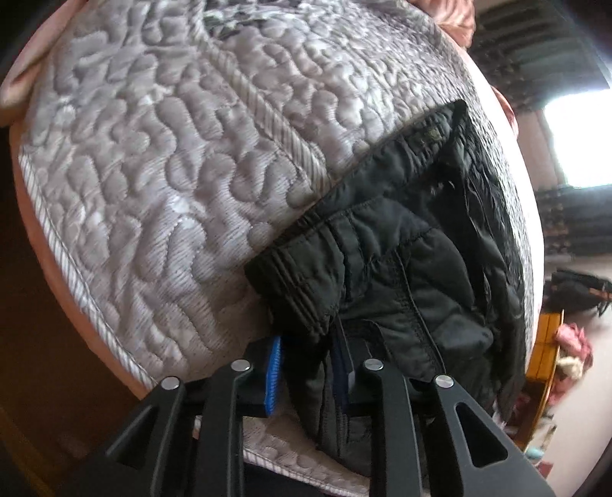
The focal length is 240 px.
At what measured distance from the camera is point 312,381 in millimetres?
108

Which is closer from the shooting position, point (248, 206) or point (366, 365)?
point (366, 365)

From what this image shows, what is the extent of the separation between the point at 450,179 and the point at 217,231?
0.202 meters

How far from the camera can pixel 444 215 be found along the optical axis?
0.580ft

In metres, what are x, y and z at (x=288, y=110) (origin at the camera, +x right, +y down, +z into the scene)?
(-0.011, -0.096, 0.129)

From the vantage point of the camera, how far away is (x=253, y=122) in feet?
0.399

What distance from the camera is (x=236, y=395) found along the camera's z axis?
6.3cm

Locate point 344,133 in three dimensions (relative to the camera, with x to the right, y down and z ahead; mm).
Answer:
(27, -85, 142)

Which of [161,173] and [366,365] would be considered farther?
[161,173]

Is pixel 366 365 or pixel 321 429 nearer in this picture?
pixel 366 365

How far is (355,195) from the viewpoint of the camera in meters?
0.130

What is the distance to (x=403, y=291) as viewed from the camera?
0.460ft

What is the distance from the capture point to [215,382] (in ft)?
0.211

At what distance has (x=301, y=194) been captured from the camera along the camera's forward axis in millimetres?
132

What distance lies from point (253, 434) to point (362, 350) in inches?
3.83

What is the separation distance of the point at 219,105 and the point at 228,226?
0.254 ft

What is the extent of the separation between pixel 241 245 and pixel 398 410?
10.1 centimetres

